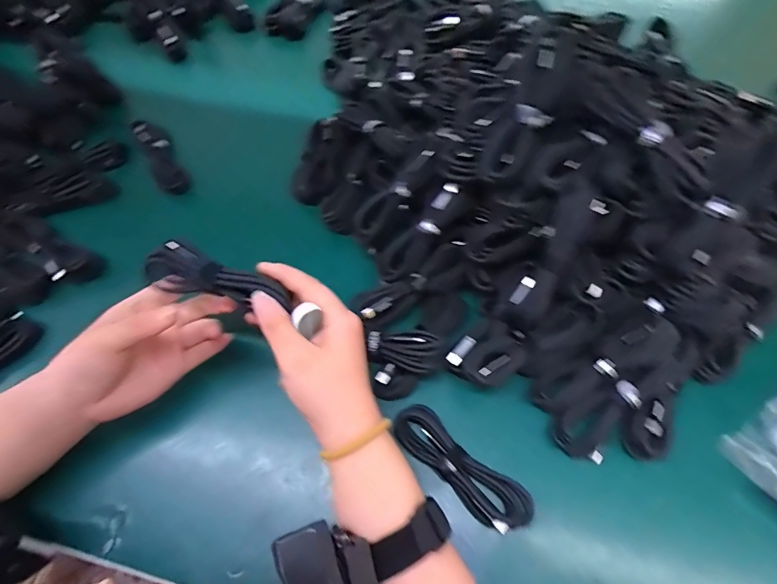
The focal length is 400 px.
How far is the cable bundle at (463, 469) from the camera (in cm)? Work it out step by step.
Edges: (396, 415), (526, 525)
True span ≈ 12.5 cm
Span in the image = √((526 − 396)² + (525 − 415)²) = 170 px
Distance = focal length × true span ÷ span in the image = 400 × 12.5 ÷ 170 = 29.4 cm
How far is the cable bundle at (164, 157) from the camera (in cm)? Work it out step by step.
Edges: (142, 120), (180, 195)
True span ≈ 9.4 cm
Span in the image = √((180 − 142)² + (195 − 120)²) = 84 px
Distance = focal length × true span ÷ span in the image = 400 × 9.4 ÷ 84 = 44.8 cm
